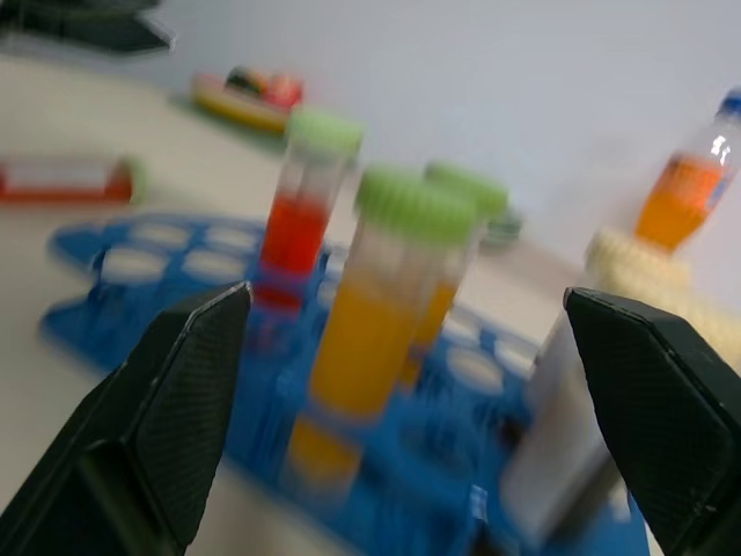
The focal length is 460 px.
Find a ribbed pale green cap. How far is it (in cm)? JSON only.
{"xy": [395, 199], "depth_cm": 11.7}
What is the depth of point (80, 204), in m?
0.311
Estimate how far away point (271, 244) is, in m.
0.217
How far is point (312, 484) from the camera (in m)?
0.159
